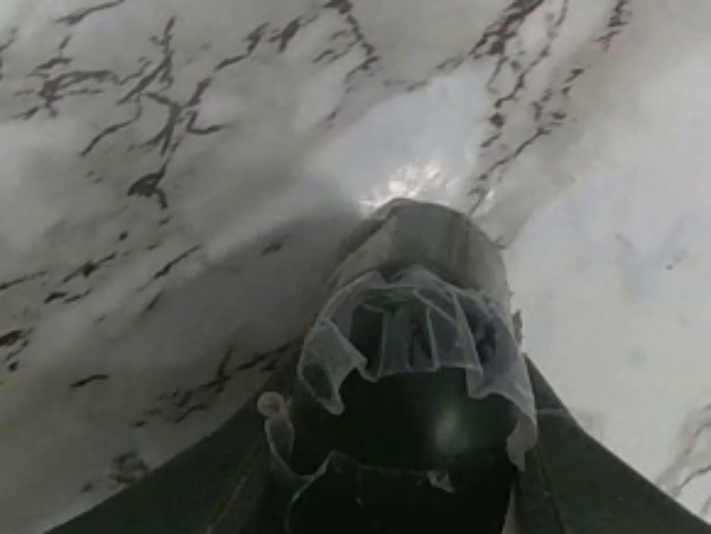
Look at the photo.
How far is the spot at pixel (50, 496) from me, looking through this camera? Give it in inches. It's 6 inches away.
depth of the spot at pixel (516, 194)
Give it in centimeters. That's 17 centimeters.
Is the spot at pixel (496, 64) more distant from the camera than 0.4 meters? No.
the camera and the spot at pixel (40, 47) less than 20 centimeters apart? Yes.
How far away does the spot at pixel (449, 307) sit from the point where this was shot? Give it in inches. Looks like 4 inches.
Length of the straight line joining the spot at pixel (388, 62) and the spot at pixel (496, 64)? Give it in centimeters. About 2 centimeters.
